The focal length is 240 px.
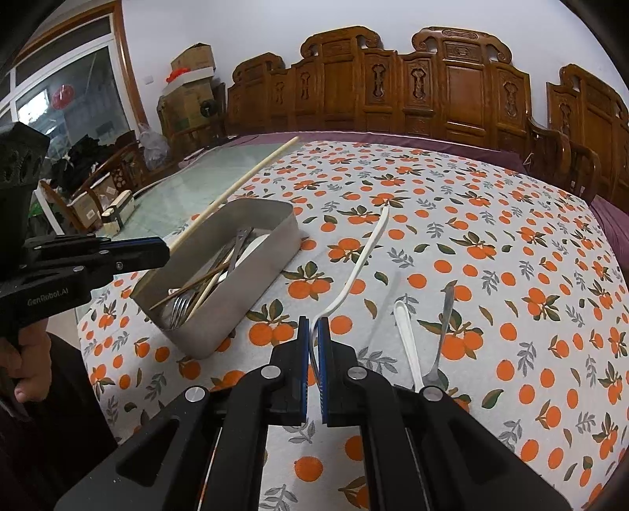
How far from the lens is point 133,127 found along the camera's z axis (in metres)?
1.50

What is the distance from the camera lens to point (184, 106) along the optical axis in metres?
1.43

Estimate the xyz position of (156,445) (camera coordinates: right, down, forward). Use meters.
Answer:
(-0.044, 0.051, 0.043)

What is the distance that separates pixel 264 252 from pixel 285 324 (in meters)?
0.08

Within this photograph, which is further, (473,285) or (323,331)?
(473,285)

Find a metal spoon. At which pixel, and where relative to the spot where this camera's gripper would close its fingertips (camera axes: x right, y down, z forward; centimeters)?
(442, 330), offset (11.7, 2.3, 6.4)

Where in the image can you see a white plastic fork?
(355,272)

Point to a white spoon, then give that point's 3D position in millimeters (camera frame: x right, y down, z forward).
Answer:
(407,338), at (83, 65, 197)

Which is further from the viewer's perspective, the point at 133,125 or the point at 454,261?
the point at 133,125

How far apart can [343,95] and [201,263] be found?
131.6 cm

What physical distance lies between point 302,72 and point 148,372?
1666 mm

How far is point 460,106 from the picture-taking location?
81.6cm

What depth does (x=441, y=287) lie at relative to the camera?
0.23 meters

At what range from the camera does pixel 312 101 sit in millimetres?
1257

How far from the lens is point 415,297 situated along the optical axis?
0.23 m

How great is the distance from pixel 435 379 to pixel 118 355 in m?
0.36

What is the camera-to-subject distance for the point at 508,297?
7.80 inches

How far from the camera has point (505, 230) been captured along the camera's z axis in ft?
0.89

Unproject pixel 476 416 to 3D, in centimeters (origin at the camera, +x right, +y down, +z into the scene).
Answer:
(12.8, 11.9, 12.9)

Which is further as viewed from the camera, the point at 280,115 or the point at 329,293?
the point at 280,115
